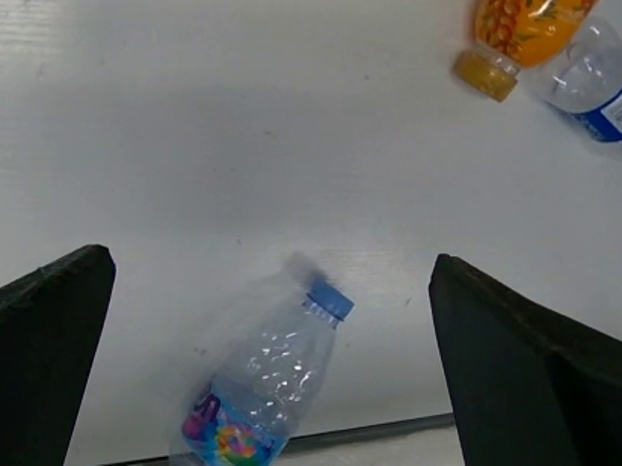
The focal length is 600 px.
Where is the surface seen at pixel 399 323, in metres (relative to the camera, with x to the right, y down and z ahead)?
(0.069, 0.070, 0.472)

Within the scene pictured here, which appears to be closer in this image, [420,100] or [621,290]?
[420,100]

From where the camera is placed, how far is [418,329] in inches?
18.93

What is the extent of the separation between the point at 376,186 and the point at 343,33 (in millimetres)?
110

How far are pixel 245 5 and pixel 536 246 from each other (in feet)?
1.012

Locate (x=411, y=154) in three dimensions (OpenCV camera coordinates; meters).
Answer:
(0.072, -0.057, 0.428)

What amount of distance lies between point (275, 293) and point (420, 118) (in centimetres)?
16.2

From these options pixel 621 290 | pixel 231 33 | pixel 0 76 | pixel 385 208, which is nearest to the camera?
pixel 0 76

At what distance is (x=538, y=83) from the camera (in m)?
0.423

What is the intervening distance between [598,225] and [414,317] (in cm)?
18.6

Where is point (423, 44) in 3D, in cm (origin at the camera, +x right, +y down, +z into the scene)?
(7.8, -13.0, 40.3)

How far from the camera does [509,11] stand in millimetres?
369

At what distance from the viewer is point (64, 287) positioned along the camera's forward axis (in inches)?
4.65

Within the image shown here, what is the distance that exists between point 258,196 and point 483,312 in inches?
11.60

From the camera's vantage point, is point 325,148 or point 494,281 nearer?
point 494,281

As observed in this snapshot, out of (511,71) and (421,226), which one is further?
(421,226)

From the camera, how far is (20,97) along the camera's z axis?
327 mm

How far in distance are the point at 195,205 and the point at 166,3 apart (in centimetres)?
12.6

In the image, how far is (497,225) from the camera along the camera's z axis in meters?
0.476

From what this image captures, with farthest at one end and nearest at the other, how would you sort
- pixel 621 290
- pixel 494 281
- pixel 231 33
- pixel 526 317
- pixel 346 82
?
1. pixel 621 290
2. pixel 346 82
3. pixel 231 33
4. pixel 494 281
5. pixel 526 317

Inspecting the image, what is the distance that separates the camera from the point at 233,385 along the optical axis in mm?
398

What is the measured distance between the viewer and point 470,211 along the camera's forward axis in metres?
0.463

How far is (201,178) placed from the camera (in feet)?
1.245
